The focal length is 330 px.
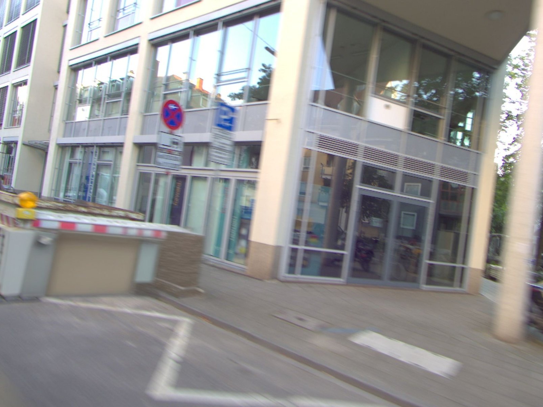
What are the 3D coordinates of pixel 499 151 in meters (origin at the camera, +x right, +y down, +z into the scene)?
(6.66, -1.48, 9.40)

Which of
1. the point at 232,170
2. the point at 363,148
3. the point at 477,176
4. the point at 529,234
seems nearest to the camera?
the point at 529,234

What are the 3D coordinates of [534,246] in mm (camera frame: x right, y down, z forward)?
(4281, 670, 5174)

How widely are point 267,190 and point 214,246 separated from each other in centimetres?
246

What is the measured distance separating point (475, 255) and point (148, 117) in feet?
36.3

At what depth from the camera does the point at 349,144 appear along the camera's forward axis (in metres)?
8.13

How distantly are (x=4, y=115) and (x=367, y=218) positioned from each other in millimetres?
21974

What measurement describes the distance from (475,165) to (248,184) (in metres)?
6.62

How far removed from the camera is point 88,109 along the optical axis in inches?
562

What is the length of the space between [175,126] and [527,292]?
6.95 m

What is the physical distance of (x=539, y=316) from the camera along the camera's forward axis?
5.40 meters

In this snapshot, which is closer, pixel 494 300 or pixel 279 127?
pixel 279 127

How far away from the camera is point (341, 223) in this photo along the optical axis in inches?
522

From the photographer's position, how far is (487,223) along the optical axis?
9360 mm

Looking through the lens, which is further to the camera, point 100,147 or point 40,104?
point 40,104

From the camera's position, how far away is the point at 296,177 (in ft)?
25.3

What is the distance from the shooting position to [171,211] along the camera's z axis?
12.8m

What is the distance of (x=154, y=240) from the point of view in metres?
5.40

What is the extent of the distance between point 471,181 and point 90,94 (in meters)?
14.4

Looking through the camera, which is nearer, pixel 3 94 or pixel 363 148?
pixel 363 148

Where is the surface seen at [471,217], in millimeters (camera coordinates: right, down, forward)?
(5874, 396, 9453)

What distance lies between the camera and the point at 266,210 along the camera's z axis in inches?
300

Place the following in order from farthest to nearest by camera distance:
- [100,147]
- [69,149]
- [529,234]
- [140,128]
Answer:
[69,149] > [100,147] > [140,128] > [529,234]
